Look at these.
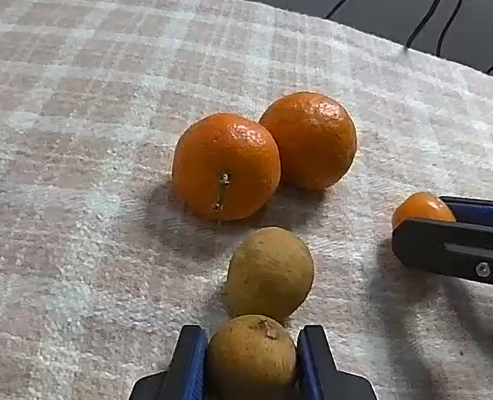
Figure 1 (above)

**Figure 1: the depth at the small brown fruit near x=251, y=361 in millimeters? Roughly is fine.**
The distance between the lens and the small brown fruit near x=251, y=361 is 105 mm.

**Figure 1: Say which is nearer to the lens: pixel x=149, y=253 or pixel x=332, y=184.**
Checking pixel x=149, y=253 against pixel x=332, y=184, the one with less depth is pixel x=149, y=253.

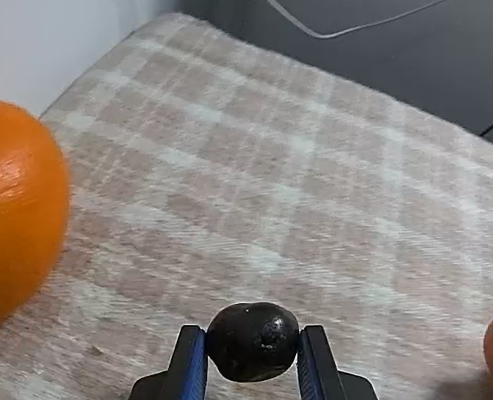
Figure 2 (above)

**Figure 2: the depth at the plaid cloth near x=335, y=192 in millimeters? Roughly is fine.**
From the lens, the plaid cloth near x=335, y=192 is about 204 mm away.

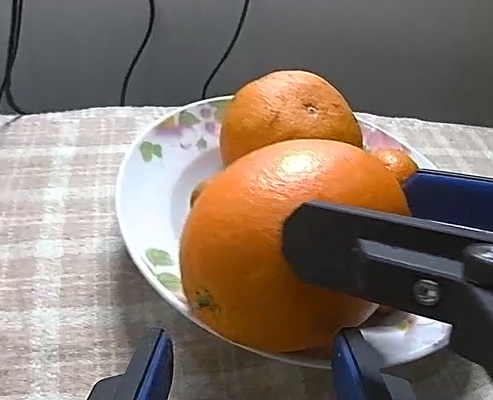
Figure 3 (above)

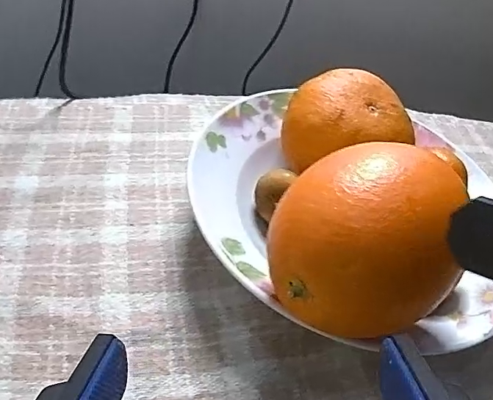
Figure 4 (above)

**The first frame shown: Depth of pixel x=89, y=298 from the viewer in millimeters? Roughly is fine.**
Along the camera's viewing axis, pixel x=89, y=298 is 126 mm out.

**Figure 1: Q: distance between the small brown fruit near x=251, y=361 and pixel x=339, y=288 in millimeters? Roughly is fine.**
distance from the small brown fruit near x=251, y=361 to pixel x=339, y=288 is roughly 58 mm

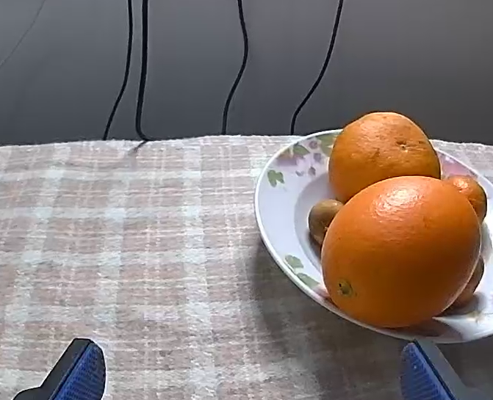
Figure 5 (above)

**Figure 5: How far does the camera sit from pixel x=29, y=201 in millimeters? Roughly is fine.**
Relative to the camera, pixel x=29, y=201 sits at a depth of 273 mm.

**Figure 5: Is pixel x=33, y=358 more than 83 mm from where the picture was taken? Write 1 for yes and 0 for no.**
1

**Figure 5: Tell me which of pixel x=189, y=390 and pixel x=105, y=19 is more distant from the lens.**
When pixel x=189, y=390 and pixel x=105, y=19 are compared by camera distance, the farther is pixel x=105, y=19.

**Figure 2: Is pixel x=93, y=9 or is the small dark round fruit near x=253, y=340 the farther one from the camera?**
Between pixel x=93, y=9 and the small dark round fruit near x=253, y=340, the one lying at greater depth is pixel x=93, y=9.

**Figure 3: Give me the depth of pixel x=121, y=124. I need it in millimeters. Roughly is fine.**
In camera coordinates, pixel x=121, y=124 has a depth of 277 mm.

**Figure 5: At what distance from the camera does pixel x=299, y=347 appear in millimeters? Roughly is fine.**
Seen from the camera, pixel x=299, y=347 lies at a depth of 215 mm.

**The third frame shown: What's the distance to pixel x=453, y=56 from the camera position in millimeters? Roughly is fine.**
From the lens, pixel x=453, y=56 is about 490 mm away.

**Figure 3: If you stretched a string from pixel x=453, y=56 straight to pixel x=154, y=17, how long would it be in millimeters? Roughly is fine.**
A string stretched from pixel x=453, y=56 to pixel x=154, y=17 would measure 349 mm.

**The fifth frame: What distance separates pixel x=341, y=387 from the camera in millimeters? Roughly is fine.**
In camera coordinates, pixel x=341, y=387 has a depth of 199 mm.

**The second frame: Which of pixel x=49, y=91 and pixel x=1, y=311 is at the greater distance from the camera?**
When pixel x=49, y=91 and pixel x=1, y=311 are compared by camera distance, the farther is pixel x=49, y=91.

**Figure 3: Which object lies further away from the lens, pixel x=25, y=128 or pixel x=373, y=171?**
Comparing pixel x=25, y=128 with pixel x=373, y=171, the object at greater depth is pixel x=25, y=128.

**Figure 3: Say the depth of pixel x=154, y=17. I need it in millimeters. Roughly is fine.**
The distance from the camera to pixel x=154, y=17 comes out to 388 mm.

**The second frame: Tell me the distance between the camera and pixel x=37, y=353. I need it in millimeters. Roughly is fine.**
From where the picture was taken, pixel x=37, y=353 is about 124 mm away.

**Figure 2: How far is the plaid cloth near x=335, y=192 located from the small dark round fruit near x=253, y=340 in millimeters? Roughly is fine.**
The 3D distance between the plaid cloth near x=335, y=192 and the small dark round fruit near x=253, y=340 comes to 110 mm.

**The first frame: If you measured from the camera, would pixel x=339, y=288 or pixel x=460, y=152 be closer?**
In the depth comparison of pixel x=339, y=288 and pixel x=460, y=152, the closer one is pixel x=339, y=288.

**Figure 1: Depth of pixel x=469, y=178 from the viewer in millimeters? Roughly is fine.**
The scene depth at pixel x=469, y=178 is 214 mm.

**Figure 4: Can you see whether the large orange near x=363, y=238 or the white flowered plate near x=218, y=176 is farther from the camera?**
Out of the large orange near x=363, y=238 and the white flowered plate near x=218, y=176, the one further from the camera is the white flowered plate.

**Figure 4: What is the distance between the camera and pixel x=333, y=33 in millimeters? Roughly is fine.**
The z-distance from the camera to pixel x=333, y=33 is 437 mm.

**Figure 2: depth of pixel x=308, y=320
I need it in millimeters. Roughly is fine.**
The scene depth at pixel x=308, y=320 is 156 mm.

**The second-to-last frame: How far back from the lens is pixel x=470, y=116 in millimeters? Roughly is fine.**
From where the picture was taken, pixel x=470, y=116 is about 552 mm away.

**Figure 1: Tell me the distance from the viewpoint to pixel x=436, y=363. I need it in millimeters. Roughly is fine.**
Seen from the camera, pixel x=436, y=363 lies at a depth of 138 mm.

